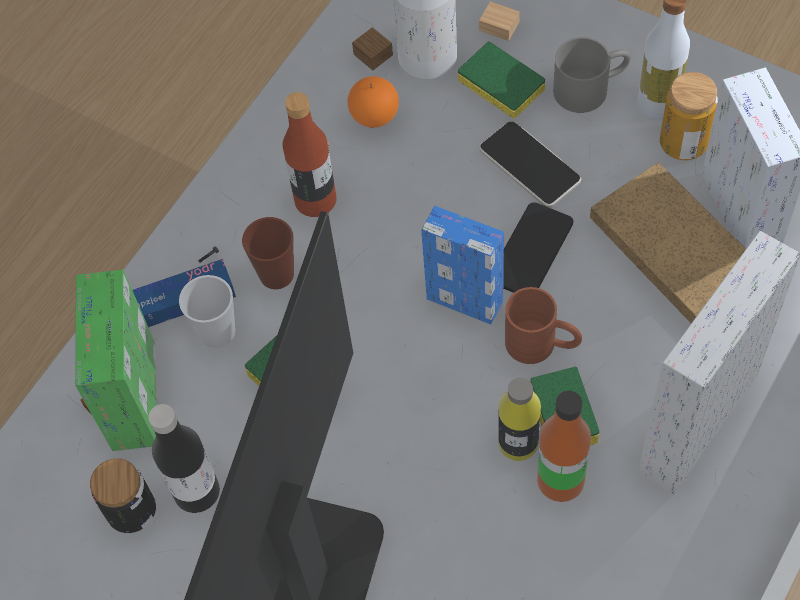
Operator: Can you tell me whether the box near (753,158) or the sponge near (501,79) is closer to the camera?
1) the box
2) the sponge
Robot: 1
Operator: Please estimate how far the box near (753,158) lies from the sponge near (501,79).
1) 44 centimeters
2) 83 centimeters
3) 159 centimeters
Robot: 1
Operator: what is distance of the phone near (530,164) to the camera
1) 102 centimeters
2) 212 centimeters
3) 147 centimeters
4) 71 centimeters
Robot: 2
